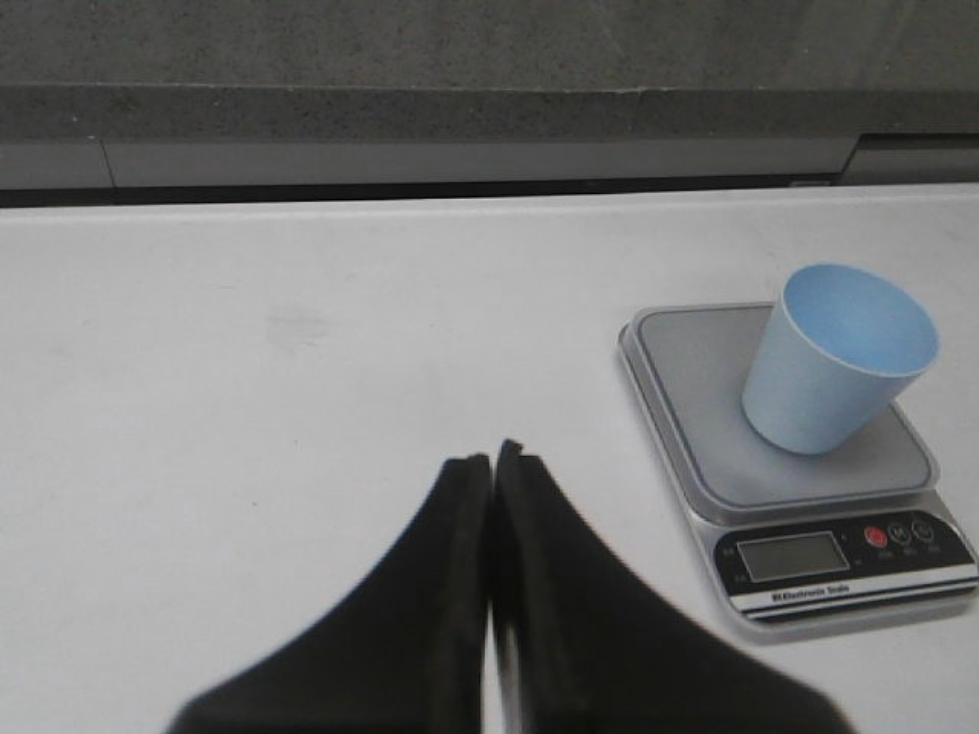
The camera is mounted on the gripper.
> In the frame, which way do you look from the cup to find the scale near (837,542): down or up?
down
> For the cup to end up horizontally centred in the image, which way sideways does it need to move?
left
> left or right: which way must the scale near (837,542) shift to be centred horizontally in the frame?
left
